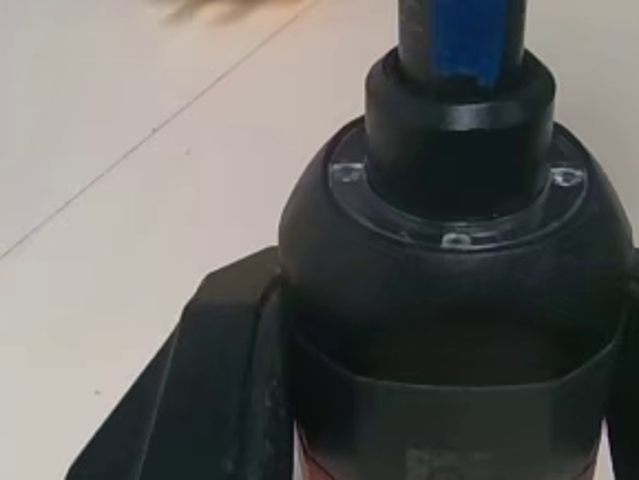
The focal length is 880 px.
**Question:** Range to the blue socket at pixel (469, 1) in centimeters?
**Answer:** 6.7

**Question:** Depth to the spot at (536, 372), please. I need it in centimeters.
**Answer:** 7.4

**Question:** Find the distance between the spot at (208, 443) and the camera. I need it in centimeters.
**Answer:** 6.5

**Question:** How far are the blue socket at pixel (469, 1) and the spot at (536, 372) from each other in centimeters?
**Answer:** 3.2

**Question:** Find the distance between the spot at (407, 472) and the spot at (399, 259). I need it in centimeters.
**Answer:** 2.2

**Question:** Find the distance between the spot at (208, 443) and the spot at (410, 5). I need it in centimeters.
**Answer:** 3.8

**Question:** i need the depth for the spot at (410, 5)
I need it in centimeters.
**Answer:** 7.0

